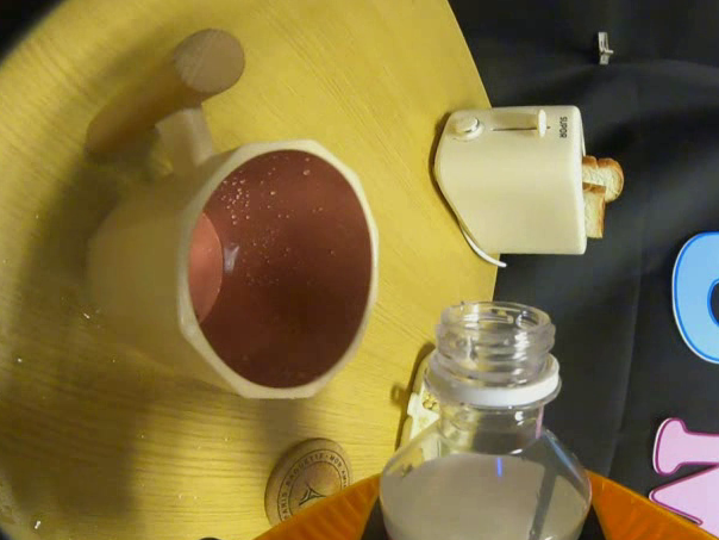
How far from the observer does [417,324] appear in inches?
15.68

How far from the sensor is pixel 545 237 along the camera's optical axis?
423mm

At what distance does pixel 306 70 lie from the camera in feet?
0.856

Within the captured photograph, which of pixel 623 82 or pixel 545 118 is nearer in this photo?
pixel 545 118

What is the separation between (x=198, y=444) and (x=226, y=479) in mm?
31

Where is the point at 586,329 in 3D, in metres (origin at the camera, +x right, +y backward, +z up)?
(0.376, -0.567, -0.112)

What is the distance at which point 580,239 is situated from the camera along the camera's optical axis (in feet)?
1.314

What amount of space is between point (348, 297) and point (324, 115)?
0.710ft

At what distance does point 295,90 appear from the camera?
255 millimetres

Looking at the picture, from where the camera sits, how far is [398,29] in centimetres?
36.8

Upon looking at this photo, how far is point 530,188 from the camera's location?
1.142 ft

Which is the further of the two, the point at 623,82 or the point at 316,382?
the point at 623,82

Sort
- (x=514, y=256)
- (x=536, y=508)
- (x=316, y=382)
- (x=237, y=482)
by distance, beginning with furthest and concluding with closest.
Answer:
(x=514, y=256)
(x=237, y=482)
(x=316, y=382)
(x=536, y=508)

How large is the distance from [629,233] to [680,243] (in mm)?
103

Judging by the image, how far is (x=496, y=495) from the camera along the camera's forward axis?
78mm

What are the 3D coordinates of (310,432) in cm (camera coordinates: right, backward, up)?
(-4.1, -25.1, -12.5)

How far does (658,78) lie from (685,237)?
518 millimetres

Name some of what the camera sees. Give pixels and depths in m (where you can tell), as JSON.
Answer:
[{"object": "bottle", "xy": [485, 497], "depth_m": 0.079}, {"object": "toaster", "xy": [520, 179], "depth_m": 0.345}, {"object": "table", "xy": [74, 439]}]
